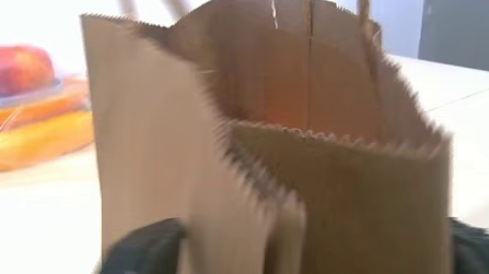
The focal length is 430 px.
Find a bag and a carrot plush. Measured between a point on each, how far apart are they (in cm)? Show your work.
Bag: at (290, 228), depth ≈ 6.3 cm
Carrot plush: at (27, 145), depth ≈ 41.0 cm
Difference across the image ≈ 23.5 cm
Depth difference = 41.0 − 6.3 = 34.7 cm
Total distance = √(difference across the image² + depth difference²) = √(23.5² + 34.7²) = 41.9 cm
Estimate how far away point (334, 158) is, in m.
0.069
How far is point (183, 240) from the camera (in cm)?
9.2
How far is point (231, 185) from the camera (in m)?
0.074
